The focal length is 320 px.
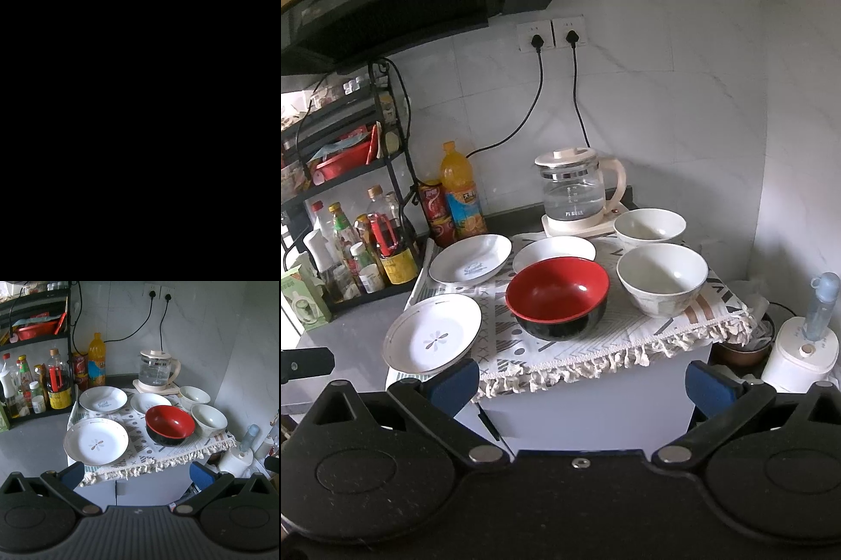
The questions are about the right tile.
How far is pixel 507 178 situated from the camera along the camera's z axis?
83.9 cm

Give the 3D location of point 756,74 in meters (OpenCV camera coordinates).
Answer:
(0.639, -0.695, 0.754)

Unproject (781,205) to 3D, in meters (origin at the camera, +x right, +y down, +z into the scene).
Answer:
(0.793, -0.275, 0.931)

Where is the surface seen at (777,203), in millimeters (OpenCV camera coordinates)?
(790, -287, 956)

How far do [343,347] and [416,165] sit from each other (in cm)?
49.4

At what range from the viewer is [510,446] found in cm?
65.8

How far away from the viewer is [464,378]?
0.114 metres

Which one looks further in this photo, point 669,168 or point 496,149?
point 669,168

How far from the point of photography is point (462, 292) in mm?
674

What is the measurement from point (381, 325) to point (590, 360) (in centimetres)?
46.9

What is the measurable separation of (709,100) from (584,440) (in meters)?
1.037

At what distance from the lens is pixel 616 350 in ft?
1.616

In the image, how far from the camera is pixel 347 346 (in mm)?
587

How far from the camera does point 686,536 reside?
0.110 feet

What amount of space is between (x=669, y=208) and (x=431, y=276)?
75.7cm

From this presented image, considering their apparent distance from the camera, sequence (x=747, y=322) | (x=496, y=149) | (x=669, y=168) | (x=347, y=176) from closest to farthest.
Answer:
(x=747, y=322), (x=347, y=176), (x=496, y=149), (x=669, y=168)

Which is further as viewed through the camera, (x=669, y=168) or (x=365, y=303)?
(x=669, y=168)

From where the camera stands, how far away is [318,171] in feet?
1.846

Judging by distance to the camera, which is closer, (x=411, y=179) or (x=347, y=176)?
(x=347, y=176)

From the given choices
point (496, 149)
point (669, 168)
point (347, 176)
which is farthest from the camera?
point (669, 168)

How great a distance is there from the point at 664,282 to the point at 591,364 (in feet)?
0.704

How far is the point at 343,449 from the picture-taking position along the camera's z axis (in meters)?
0.048

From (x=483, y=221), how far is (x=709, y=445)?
0.834 metres
